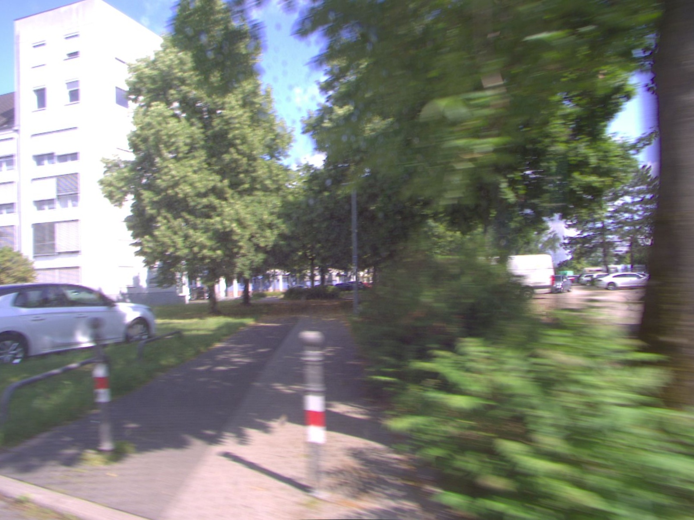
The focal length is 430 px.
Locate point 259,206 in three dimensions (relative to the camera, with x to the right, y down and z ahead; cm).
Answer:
(-363, -213, 1772)

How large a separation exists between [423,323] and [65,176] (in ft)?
109

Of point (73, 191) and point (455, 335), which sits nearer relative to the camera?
point (455, 335)

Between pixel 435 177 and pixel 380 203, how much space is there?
858 centimetres

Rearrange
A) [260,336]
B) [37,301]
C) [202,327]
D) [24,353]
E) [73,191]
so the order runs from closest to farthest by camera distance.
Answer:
[24,353] → [37,301] → [260,336] → [202,327] → [73,191]

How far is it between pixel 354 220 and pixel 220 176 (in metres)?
5.58

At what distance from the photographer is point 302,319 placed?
13.8 m

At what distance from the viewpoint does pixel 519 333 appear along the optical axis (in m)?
3.96

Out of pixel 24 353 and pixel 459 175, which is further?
pixel 24 353

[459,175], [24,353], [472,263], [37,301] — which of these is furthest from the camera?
[37,301]

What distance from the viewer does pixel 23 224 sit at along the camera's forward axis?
30804mm

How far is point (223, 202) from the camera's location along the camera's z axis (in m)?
16.5

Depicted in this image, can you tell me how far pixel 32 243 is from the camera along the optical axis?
3051 centimetres

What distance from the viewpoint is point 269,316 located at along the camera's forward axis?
15206 millimetres

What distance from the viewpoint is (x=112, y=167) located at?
16.9m

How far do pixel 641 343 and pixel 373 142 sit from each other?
7881mm

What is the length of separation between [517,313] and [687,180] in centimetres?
126

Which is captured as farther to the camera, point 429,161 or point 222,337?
point 222,337

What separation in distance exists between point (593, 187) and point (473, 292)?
1408 cm

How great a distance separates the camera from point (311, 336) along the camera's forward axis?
997cm

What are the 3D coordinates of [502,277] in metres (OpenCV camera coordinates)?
(1.76, 0.20, 4.81)

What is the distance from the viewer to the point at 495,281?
468cm

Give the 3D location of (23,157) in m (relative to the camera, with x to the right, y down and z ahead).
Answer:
(-23.49, -7.13, 30.98)
